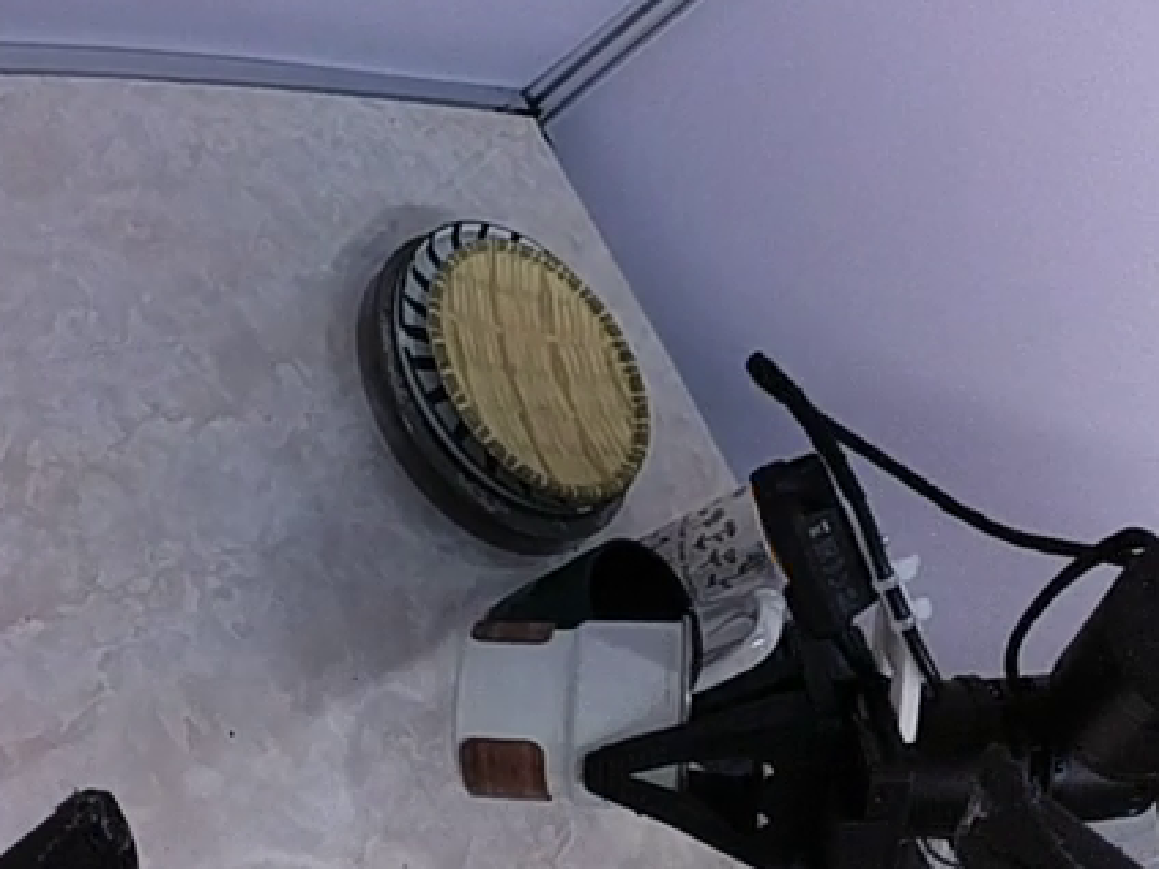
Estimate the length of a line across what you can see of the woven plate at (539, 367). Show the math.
Actual size ≈ 17.6 cm
Opposite edges: (454, 255), (624, 489)
Apparent size = √((624 − 454)² + (489 − 255)²) = 289 px
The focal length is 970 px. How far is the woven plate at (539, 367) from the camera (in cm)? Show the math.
Distance = focal length × actual size / apparent size = 970 × 17.6 / 289 = 59.1 cm
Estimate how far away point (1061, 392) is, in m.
0.701
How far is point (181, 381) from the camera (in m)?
0.443
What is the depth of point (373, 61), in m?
0.722
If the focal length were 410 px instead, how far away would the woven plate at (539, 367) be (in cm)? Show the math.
Distance = focal length × actual size / apparent size = 410 × 17.6 / 289 = 25.0 cm
